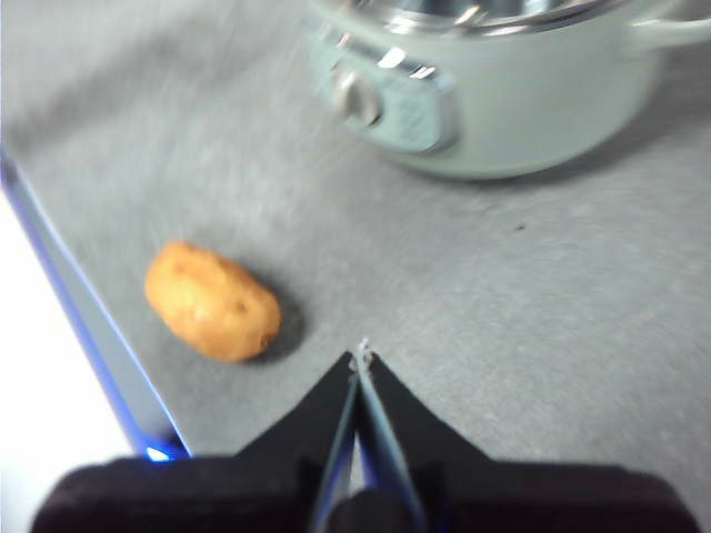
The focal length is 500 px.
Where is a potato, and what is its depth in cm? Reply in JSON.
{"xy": [213, 302], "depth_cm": 29.8}
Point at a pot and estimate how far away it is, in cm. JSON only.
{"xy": [521, 100], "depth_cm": 27.7}
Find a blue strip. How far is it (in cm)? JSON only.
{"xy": [77, 322], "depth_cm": 36.7}
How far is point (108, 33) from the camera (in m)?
0.523
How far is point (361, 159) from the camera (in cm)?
39.4
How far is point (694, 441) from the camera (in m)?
0.268
